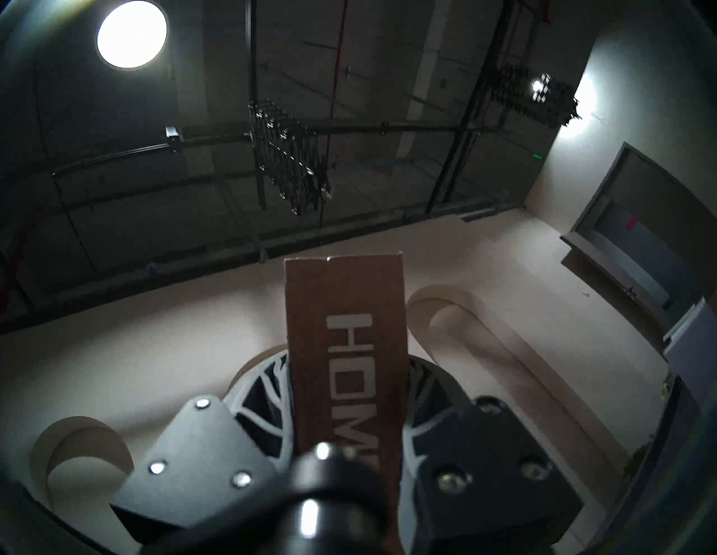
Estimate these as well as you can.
Q: Work out how far point (213, 178) is from the camera's viewpoint.
A: 3.3 metres
B: 1.5 metres
C: 0.7 metres
A: A
Q: Work out how far point (532, 256) is from the camera's viewpoint.
A: 7.7 metres
B: 4.9 metres
C: 2.0 metres
D: 3.2 metres
A: D
Q: Work out how far point (173, 244) is from the camera's viewpoint.
A: 2.1 metres
B: 3.4 metres
A: B
Q: Work out how far point (143, 327) is from the camera's viewpoint.
A: 1.6 metres
B: 3.5 metres
A: A
Q: Work out how far point (479, 298) is from the camera's viewpoint.
A: 6.3 metres
B: 3.8 metres
C: 2.2 metres
A: C
Q: Work out how far point (288, 45) is from the camera's viewpoint.
A: 1.5 metres
B: 0.7 metres
C: 6.1 metres
D: 3.0 metres
A: D
Q: From this vantage point, how far off is point (328, 93)?
A: 3.6 metres
B: 7.8 metres
A: A
Q: How far from point (213, 178) is point (173, 244)?
A: 1.0 metres
B: 0.6 metres
A: A
